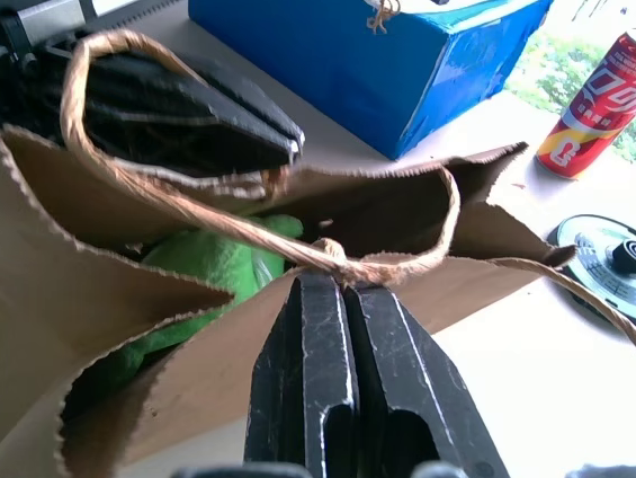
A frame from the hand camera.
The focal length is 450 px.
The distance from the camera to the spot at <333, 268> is 8.9 centimeters.
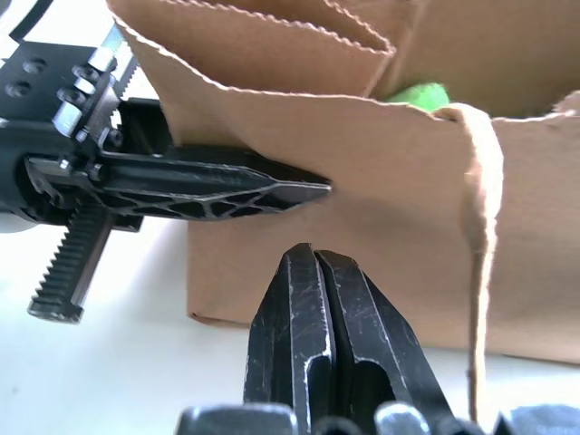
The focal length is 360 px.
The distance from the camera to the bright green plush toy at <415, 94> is 13.8 centimeters.
